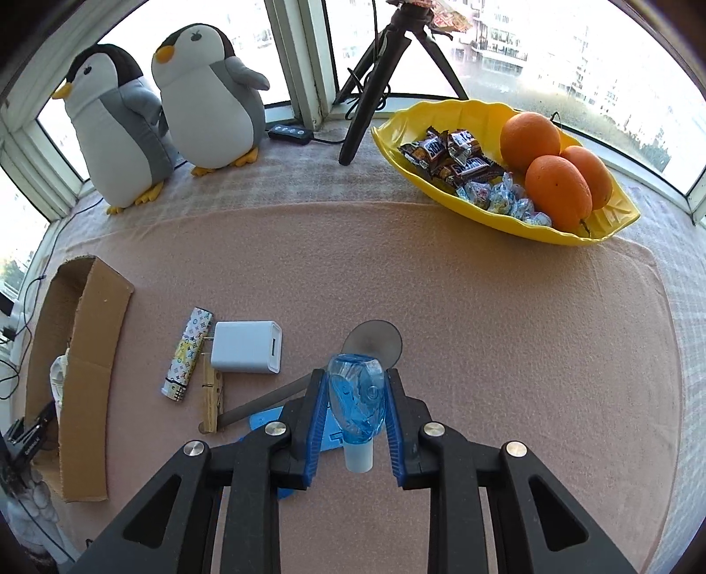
The patterned lighter seen at (188, 356) lies at roughly 19 centimeters from the camera.
The tripod seen at (366, 106) lies at roughly 22 centimeters from the camera.
Checking pixel (407, 453) against the yellow dish seen at (574, 236), the one with less depth is pixel (407, 453).
